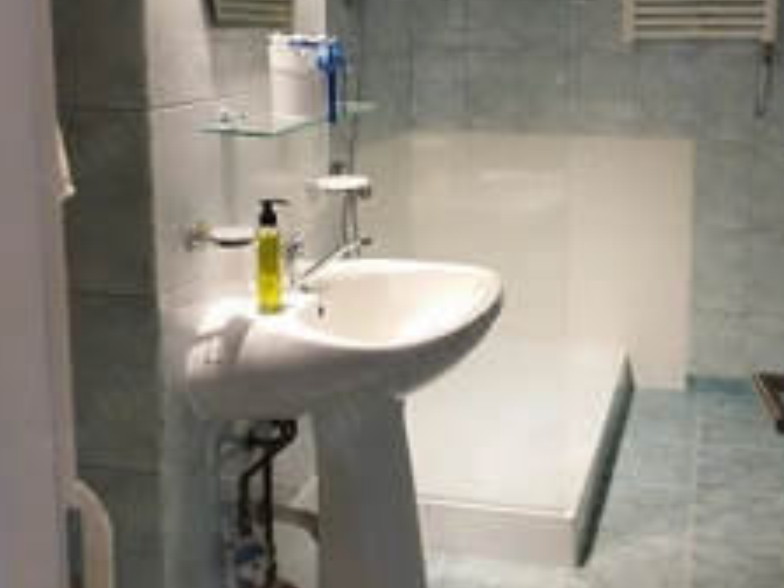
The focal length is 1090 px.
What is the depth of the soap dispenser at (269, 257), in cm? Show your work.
Opposite edges: (269, 199), (269, 314)
Actual size ≈ 21.6 cm
Apparent size = 314 - 199 = 115 px
Depth = focal length · actual size / apparent size = 1090 · 21.6 / 115 = 204.7 cm
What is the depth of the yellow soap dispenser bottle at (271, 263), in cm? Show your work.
Opposite edges: (266, 199), (270, 314)
Actual size ≈ 21.4 cm
Apparent size = √((270 - 266)² + (314 - 199)²) = 115 px
Depth = focal length · actual size / apparent size = 1090 · 21.4 / 115 = 202.8 cm
